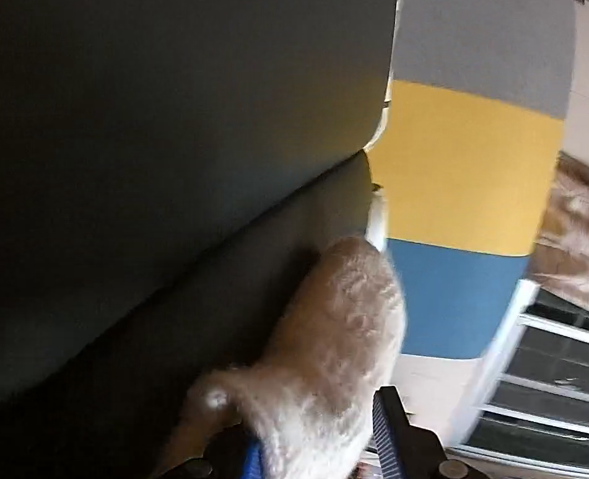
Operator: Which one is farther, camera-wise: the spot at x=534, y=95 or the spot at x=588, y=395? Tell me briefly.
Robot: The farther one is the spot at x=588, y=395.
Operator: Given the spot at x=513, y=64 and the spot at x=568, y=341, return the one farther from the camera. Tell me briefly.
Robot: The spot at x=568, y=341, I'd say.
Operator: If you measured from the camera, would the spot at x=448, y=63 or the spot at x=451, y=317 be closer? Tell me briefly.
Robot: The nearer one is the spot at x=448, y=63.
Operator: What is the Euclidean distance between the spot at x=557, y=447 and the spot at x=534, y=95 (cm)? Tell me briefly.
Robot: 175.5 cm or so.
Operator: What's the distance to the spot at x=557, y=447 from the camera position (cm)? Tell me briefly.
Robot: Maybe 140.5 cm.
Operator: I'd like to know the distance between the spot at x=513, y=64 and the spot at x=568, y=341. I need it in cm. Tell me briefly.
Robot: Straight line: 113.0 cm.
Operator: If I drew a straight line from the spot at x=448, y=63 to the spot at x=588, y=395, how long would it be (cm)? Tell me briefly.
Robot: I'd say 154.0 cm.
